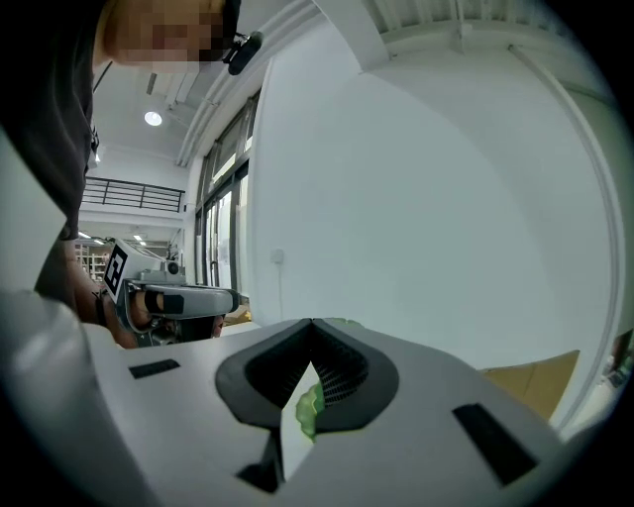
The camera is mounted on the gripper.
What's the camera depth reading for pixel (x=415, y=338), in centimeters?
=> 48.9
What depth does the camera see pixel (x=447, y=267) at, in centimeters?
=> 44.5
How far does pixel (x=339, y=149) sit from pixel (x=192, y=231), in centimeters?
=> 471.1
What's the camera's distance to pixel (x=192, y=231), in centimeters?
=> 367.5
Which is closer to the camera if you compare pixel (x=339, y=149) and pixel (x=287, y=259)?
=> pixel (x=339, y=149)
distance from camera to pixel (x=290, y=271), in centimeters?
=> 91.5
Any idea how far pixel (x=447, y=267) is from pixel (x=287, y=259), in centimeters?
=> 82.0
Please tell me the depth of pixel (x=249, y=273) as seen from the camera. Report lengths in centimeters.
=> 116.0
